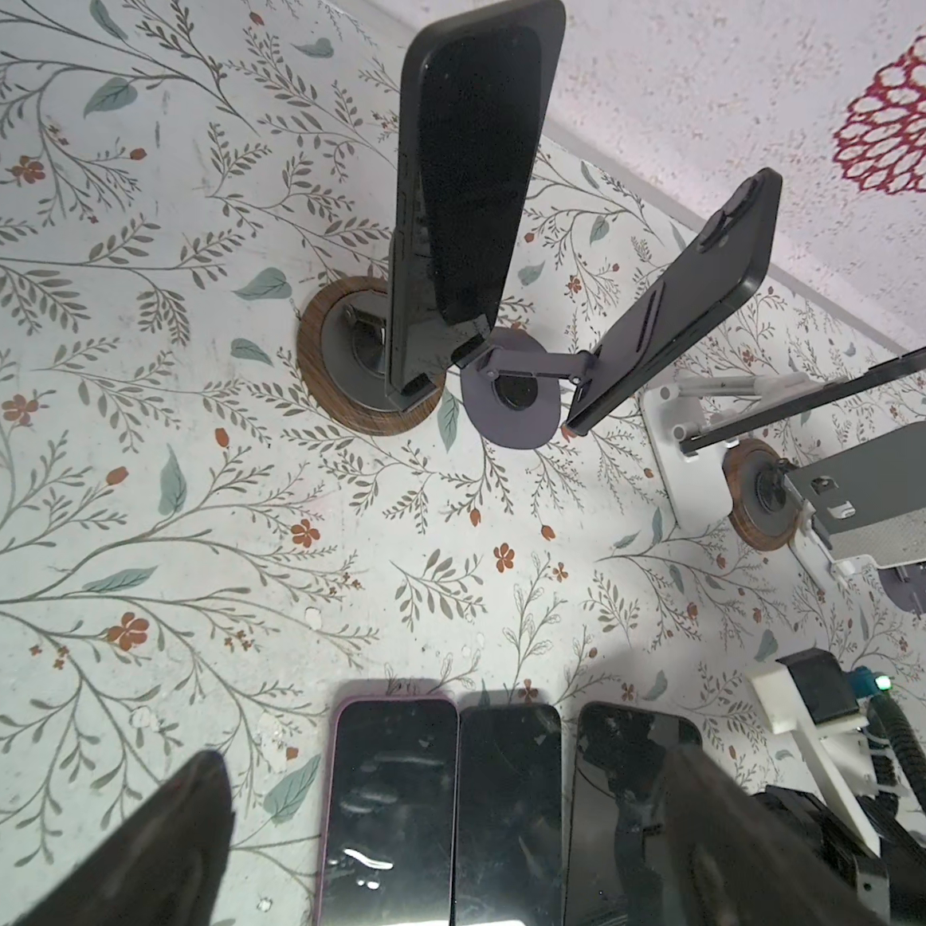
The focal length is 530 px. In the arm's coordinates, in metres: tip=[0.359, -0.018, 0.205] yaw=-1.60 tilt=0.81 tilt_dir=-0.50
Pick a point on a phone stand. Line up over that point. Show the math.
Phone stand: at (343, 356)
Where the gripper would land: (276, 670)
Error right in the image ≈ 0.024 m
Error up in the image ≈ 0.162 m
Image right, in the arm's axes = (cos(yaw), sin(yaw)) = (cos(-1.60), sin(-1.60)) = (-0.029, -1.000)
Image up, in the arm's axes = (-sin(yaw), cos(yaw)) = (1.000, -0.029)
Move = error right * image right + error up * image up = 0.024 * (-0.029, -1.000) + 0.162 * (1.000, -0.029) = (0.161, -0.029) m
Target = tip + move = (0.359, -0.018) + (0.161, -0.029) = (0.520, -0.047) m
Distance to move = sqrt(0.161^2 + (-0.029)^2) = 0.164 m
Lined up before the move (within 0.02 m)? 0.164 >= 0.02, so no
